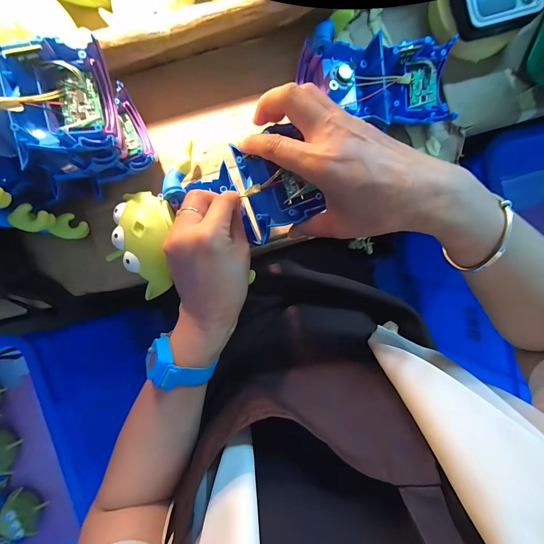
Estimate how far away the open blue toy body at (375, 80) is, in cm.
30.1
